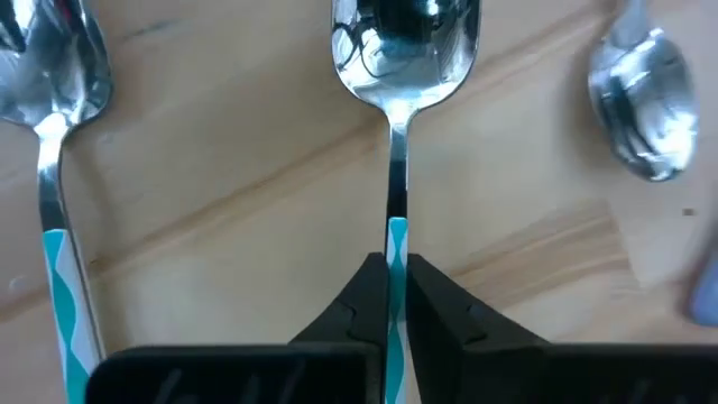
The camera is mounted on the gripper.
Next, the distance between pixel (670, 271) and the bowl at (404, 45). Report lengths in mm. 128 millimetres
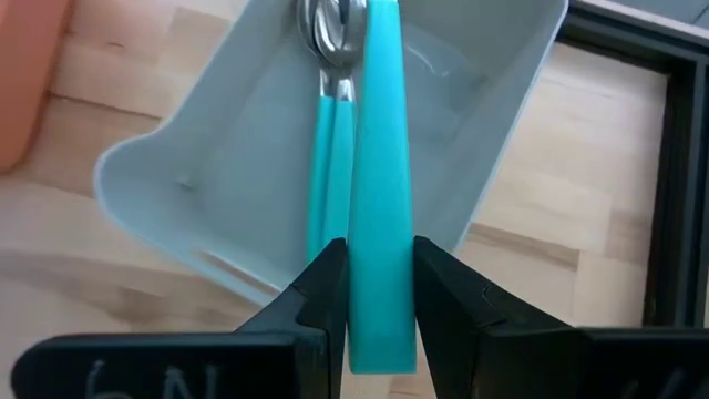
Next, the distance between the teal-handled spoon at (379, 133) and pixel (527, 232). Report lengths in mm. 169 millimetres
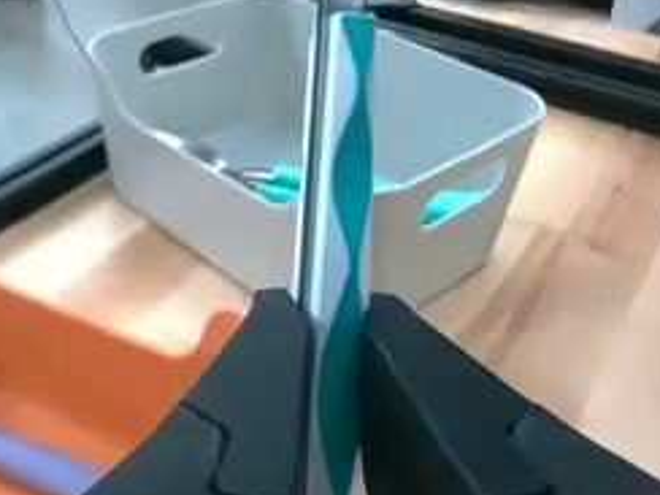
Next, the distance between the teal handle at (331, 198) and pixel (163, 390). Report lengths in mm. 207 millimetres
